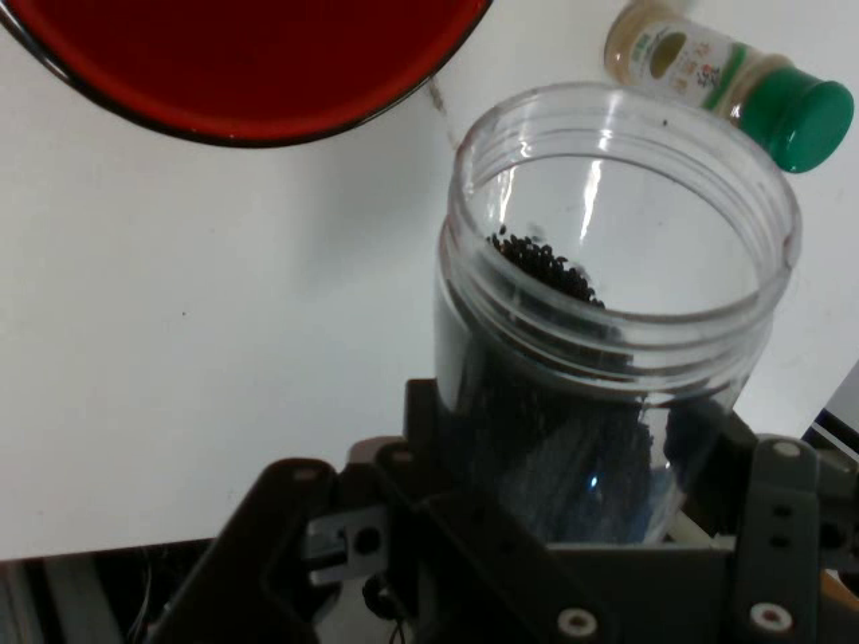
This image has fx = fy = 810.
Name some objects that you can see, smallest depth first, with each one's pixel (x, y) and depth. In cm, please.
- red bowl: [250, 73]; 23.9 cm
- spice bottle: [799, 118]; 30.0 cm

